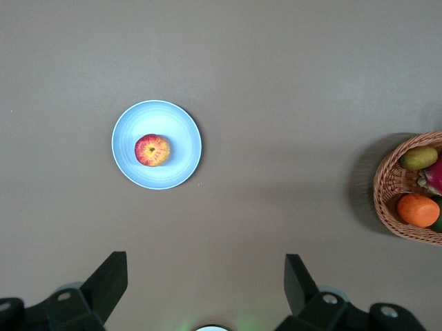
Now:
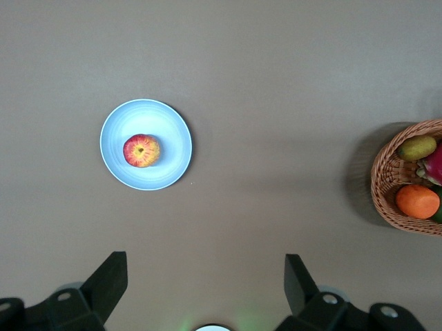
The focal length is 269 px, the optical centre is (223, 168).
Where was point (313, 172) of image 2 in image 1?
[318, 178]
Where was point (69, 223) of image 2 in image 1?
[76, 218]
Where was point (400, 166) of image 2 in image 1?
[402, 175]
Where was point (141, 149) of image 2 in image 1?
[152, 149]
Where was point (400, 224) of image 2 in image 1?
[401, 231]
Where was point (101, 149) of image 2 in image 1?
[113, 147]
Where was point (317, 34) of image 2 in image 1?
[326, 45]
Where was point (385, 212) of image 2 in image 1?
[386, 219]
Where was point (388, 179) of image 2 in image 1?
[390, 188]
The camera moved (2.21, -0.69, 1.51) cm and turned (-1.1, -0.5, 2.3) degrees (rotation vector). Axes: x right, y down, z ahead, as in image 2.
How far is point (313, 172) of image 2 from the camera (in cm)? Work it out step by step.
Match in image 1: (318, 178)
Lens distortion: small
Without the rotation = (318, 178) rotated by (1.1, 0.5, -2.3) degrees = (321, 169)
Parallax in x = 321 - 313 = 8 px, too small to triangulate
Depth ≈ 61.0 cm
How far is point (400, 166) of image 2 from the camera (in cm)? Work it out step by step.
Match in image 1: (402, 175)
Lens distortion: small
Without the rotation = (402, 175) rotated by (1.1, 0.5, -2.3) degrees = (405, 163)
Parallax in x = 405 - 400 = 5 px, too small to triangulate
Depth ≈ 58.2 cm
